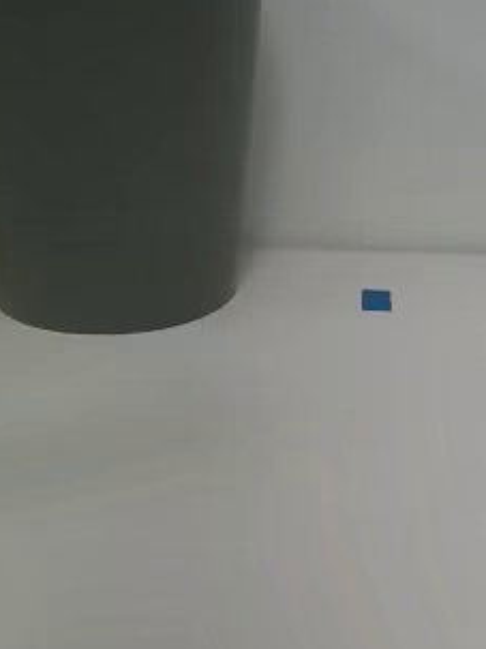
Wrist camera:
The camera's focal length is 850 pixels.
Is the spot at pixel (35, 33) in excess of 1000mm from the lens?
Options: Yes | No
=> No
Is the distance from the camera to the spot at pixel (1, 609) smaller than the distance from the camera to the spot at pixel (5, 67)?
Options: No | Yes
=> Yes
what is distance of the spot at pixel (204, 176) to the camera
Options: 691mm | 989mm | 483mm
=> 483mm
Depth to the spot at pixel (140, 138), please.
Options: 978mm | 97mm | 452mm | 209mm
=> 452mm
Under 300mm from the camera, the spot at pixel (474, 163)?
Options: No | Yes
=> No
